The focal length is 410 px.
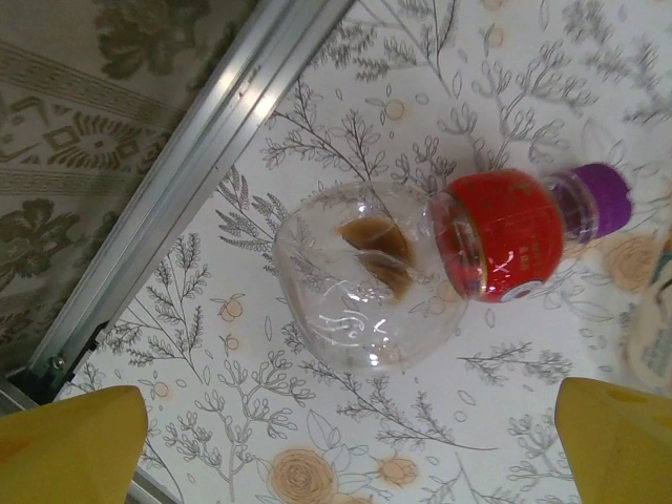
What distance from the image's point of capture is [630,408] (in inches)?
2.90

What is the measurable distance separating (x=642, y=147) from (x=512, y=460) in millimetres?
170

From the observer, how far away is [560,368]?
0.679 feet

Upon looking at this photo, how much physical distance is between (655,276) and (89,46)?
10.17 inches

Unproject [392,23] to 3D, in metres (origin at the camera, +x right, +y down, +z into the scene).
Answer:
(0.025, -0.108, 0.191)

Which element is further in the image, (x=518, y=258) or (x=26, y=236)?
(x=26, y=236)

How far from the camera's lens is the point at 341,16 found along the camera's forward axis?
7.75 inches

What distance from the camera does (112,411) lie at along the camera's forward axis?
0.272 ft

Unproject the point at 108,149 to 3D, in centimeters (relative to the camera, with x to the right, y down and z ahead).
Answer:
(-12.5, -5.6, 21.9)

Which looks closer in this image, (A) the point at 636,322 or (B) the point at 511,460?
(A) the point at 636,322

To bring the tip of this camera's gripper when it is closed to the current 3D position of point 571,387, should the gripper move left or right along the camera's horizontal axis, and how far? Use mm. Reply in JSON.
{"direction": "right", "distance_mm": 48}

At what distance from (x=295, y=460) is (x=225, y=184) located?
16.1 cm

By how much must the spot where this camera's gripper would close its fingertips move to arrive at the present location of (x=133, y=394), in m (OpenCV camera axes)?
(-0.048, -0.003, -0.003)

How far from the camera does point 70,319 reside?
0.284 m

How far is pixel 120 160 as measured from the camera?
23.4cm

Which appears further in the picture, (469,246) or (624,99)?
(624,99)

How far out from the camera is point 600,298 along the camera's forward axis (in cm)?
19.9

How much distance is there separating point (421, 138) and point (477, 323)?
9.8 cm

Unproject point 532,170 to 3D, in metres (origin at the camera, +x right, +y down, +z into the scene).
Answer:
(0.092, -0.039, 0.194)

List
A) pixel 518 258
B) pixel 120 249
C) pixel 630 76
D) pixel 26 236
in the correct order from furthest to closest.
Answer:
pixel 120 249, pixel 26 236, pixel 630 76, pixel 518 258

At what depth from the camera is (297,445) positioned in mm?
233

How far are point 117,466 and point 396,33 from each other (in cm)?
19.7

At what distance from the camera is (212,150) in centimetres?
21.5

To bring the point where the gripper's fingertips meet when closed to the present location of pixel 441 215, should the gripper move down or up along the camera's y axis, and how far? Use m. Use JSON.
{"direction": "up", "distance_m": 0.049}

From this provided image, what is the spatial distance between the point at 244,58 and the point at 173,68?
41 mm

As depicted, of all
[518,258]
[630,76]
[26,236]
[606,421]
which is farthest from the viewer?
[26,236]

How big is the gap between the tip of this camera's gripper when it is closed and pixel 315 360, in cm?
13.3
